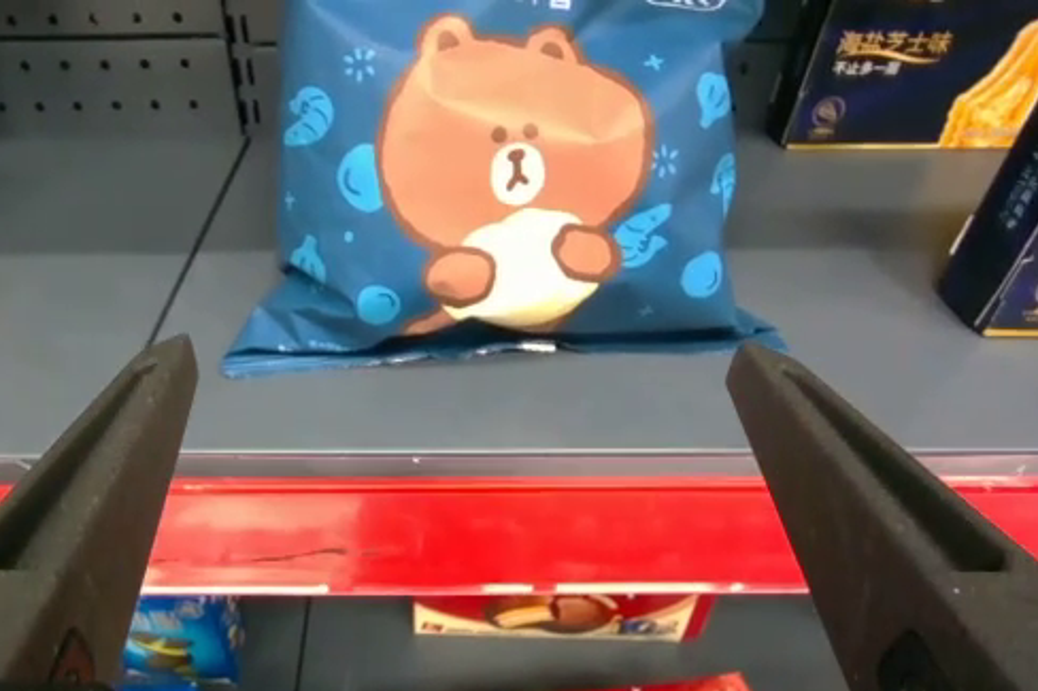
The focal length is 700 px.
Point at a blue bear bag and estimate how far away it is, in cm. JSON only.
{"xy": [509, 166], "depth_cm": 22.0}
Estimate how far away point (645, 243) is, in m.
0.233
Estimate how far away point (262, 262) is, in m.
0.319
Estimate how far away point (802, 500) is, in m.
0.101
